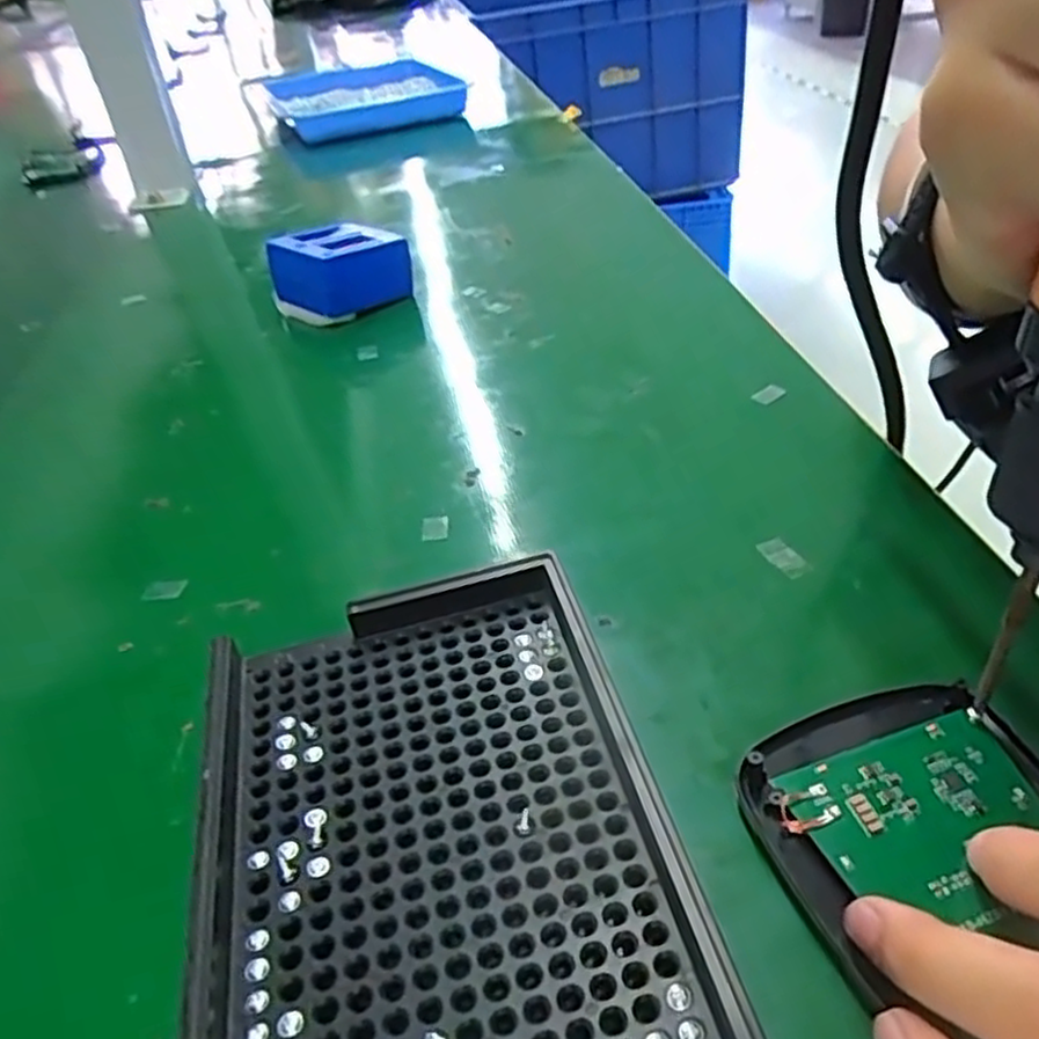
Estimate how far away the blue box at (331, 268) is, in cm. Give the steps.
Endpoints: (269, 274), (413, 274)
Actual size: about 7.3 cm
Size in pixels = 413 - 269 = 144 px
Focal length: about 840 px
Distance = focal length * actual size / size in pixels = 840 * 7.3 / 144 = 42.6 cm
